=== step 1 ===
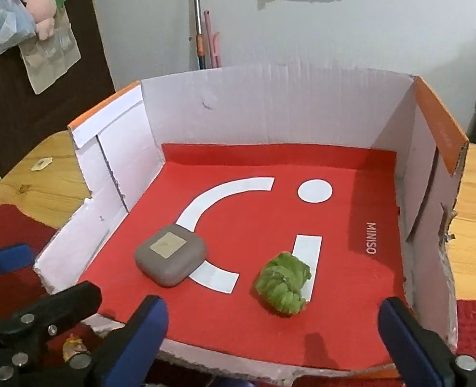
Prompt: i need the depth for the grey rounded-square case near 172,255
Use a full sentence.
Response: In this image, the depth of the grey rounded-square case near 172,255 is roughly 8.2 in.

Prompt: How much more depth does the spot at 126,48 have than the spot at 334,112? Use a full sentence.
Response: With the spot at 334,112 set to zero depth, the spot at 126,48 sits at 42.5 in.

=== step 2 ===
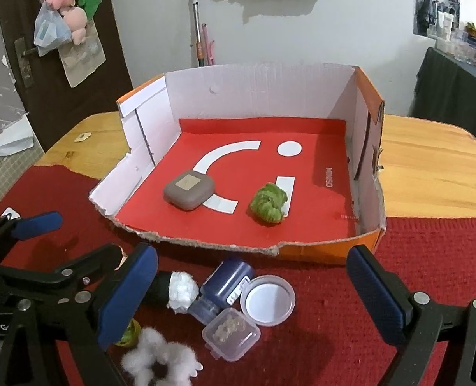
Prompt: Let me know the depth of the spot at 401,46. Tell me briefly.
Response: The spot at 401,46 is at a depth of 32.7 in.

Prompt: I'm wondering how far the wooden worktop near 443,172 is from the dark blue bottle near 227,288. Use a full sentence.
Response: The segment joining the dark blue bottle near 227,288 and the wooden worktop near 443,172 has a length of 12.3 in.

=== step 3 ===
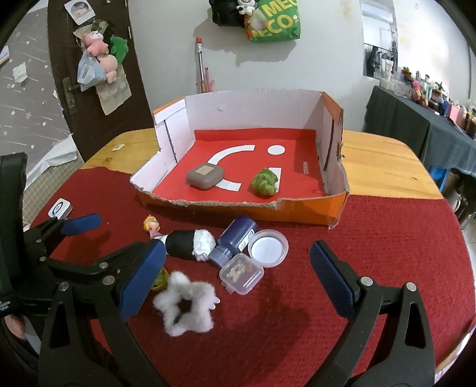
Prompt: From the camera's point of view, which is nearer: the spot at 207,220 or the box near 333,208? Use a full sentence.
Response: Of the two, the spot at 207,220 and the box near 333,208, the one nearest the camera is the box near 333,208.

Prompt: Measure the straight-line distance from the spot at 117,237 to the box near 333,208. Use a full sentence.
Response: As the crow flies, the spot at 117,237 to the box near 333,208 is 10.9 in.

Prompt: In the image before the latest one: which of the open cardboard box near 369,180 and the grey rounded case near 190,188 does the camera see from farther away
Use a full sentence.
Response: Of the open cardboard box near 369,180 and the grey rounded case near 190,188, the one sitting further away is the grey rounded case.

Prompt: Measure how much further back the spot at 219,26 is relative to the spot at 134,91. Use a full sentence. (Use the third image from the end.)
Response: The spot at 219,26 is more remote from the camera than the spot at 134,91 by 33.4 in.

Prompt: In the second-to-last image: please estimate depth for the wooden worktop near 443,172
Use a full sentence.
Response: Looking through the camera, the wooden worktop near 443,172 is about 9.4 in away.

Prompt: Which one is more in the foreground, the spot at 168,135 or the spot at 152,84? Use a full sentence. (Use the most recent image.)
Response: Looking at the spot at 168,135 and the spot at 152,84, the camera sits closer to the spot at 168,135.

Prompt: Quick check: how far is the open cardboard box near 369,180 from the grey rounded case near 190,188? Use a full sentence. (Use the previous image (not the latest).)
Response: In the real scene, the open cardboard box near 369,180 and the grey rounded case near 190,188 are separated by 7.0 in, point to point.

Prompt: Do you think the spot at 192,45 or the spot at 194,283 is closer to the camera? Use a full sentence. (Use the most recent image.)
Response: Looking at the spot at 192,45 and the spot at 194,283, what sits nearer the lens is the spot at 194,283.

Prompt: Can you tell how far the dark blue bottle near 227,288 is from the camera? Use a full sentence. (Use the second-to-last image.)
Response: The range from the camera to the dark blue bottle near 227,288 is 6.5 in.

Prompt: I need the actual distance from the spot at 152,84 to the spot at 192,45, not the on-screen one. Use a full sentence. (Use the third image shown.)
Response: The distance separating the spot at 152,84 and the spot at 192,45 is roughly 20.4 in.

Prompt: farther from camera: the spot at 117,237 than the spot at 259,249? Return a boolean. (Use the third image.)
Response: true

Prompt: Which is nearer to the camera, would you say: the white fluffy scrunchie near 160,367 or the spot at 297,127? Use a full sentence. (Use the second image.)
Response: Between the spot at 297,127 and the white fluffy scrunchie near 160,367, the nearer to the camera turns out to be the white fluffy scrunchie near 160,367.

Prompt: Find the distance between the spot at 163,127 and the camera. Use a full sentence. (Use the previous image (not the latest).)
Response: The z-distance from the camera to the spot at 163,127 is 13.4 in.

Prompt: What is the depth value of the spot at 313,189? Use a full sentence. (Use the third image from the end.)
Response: The camera is separated from the spot at 313,189 by 10.7 in.

